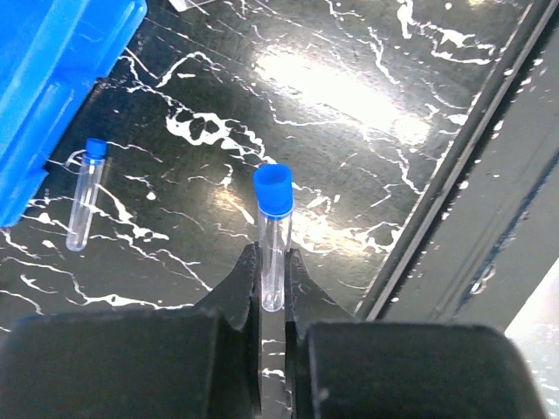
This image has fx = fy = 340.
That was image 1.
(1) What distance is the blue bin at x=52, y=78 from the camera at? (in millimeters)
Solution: About 161 mm from the camera.
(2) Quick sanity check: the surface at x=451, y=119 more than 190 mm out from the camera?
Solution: yep
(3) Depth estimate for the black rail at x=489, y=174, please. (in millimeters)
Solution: 270 mm, roughly.
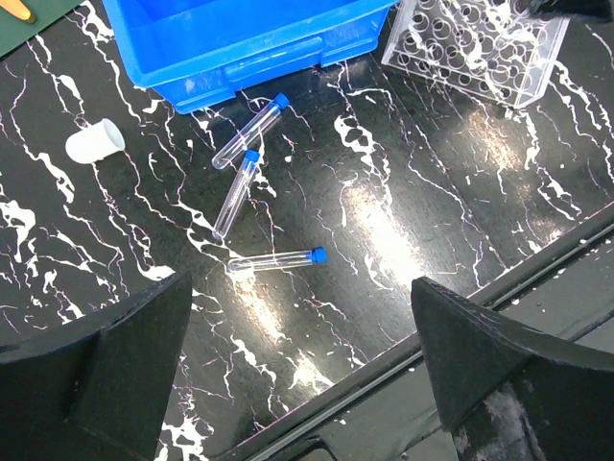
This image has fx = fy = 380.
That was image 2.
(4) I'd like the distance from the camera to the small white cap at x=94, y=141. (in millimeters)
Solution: Somewhere near 313 mm.
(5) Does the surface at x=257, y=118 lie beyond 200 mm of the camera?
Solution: yep
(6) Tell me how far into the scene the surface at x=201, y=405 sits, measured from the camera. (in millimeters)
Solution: The camera is 347 mm from the surface at x=201, y=405.
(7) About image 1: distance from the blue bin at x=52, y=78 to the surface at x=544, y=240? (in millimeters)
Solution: Estimated: 373 mm.
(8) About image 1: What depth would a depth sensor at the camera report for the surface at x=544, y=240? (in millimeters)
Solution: Its depth is about 292 mm.
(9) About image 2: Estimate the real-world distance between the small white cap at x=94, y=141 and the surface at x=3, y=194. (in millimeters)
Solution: I get 113 mm.
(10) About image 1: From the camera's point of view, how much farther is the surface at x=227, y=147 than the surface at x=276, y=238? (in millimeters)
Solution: About 117 mm.
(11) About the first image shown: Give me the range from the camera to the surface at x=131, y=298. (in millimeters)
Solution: I'd say 282 mm.
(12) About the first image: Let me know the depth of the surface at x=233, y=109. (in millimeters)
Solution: 240 mm.
